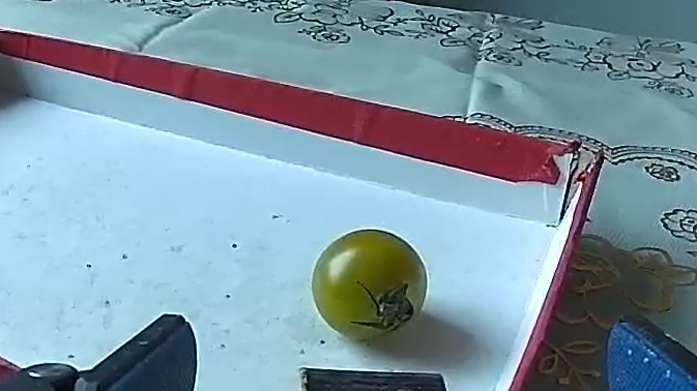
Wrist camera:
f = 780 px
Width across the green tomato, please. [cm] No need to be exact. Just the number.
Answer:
4
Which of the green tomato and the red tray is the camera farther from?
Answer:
red tray
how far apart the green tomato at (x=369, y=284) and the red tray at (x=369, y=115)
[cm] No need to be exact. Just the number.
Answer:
12
